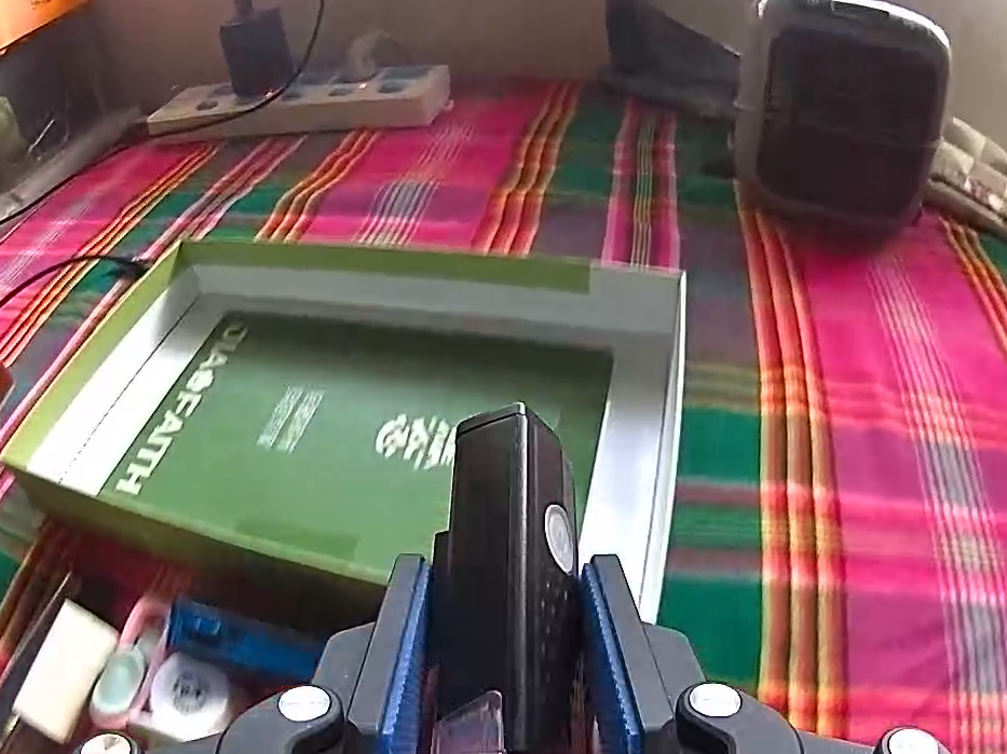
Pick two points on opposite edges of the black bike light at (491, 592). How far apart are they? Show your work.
True span ≈ 2.4 cm
Edges: (435, 592), (574, 593)
Span in pixels = √((574 − 435)² + (593 − 592)²) = 139 px
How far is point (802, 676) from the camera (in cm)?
17.5
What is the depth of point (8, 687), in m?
0.167
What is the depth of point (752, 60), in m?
0.298
